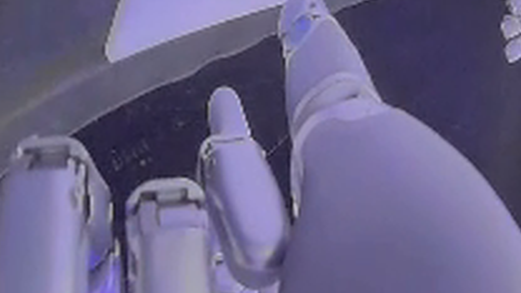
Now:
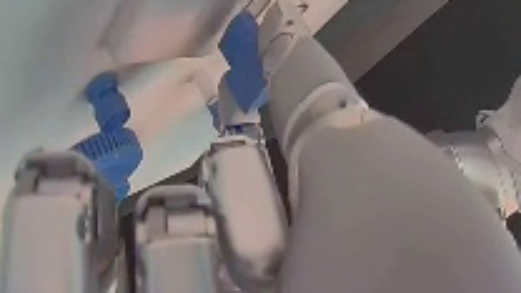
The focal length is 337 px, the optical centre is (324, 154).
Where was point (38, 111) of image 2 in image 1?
out of view
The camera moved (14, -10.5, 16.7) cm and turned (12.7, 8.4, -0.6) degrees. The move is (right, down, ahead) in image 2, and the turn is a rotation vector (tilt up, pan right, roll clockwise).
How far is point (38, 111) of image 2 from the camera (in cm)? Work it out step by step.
In image 1: out of view, so can't triangulate
Depth by eye ≈ 9.6 cm
